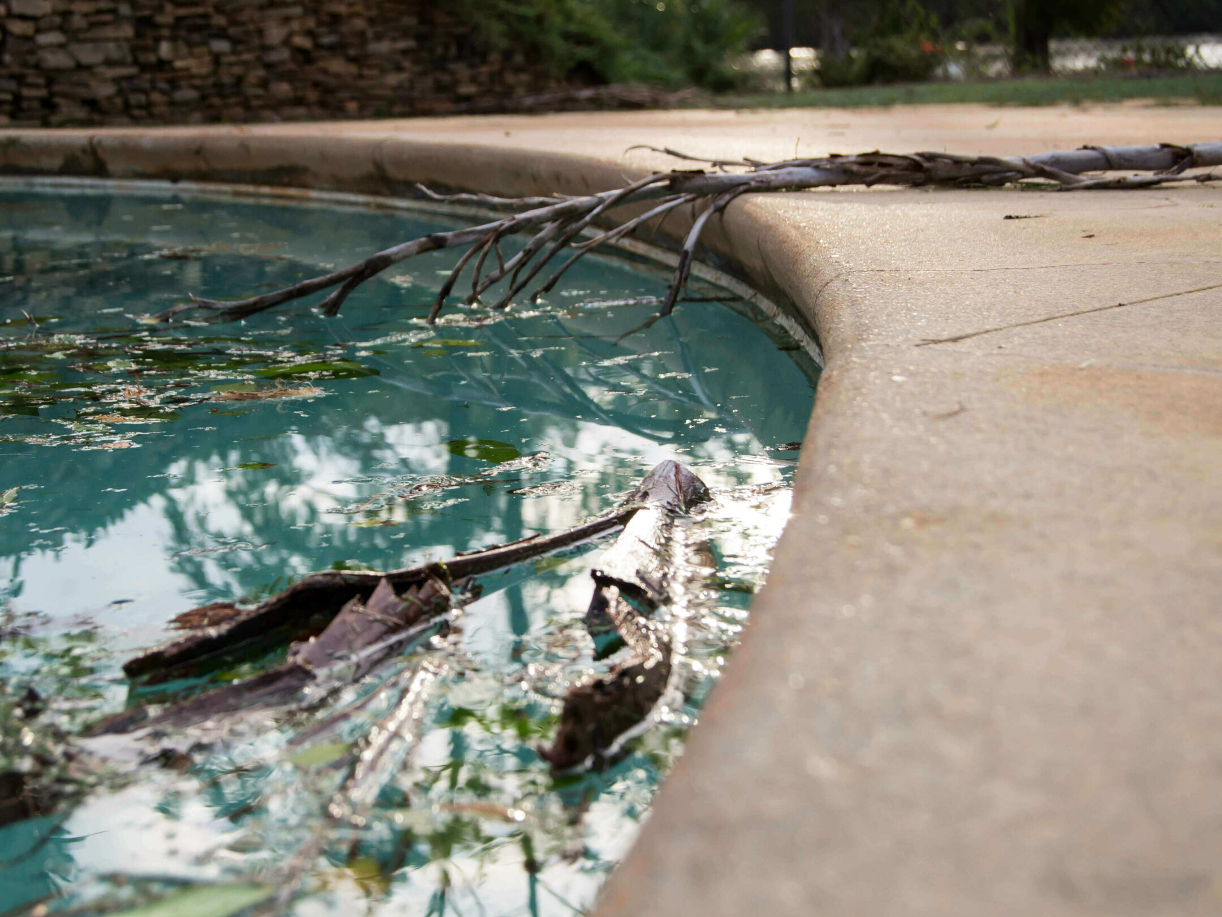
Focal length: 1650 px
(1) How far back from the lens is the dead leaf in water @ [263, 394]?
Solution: About 1809 mm.
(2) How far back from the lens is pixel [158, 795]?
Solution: About 966 mm.
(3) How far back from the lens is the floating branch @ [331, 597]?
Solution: About 1149 mm.
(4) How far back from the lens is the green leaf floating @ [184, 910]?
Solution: About 875 mm.
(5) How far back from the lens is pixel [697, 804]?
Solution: About 734 mm.
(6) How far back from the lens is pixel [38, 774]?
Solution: About 981 mm.
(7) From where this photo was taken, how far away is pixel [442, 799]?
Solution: About 960 mm.
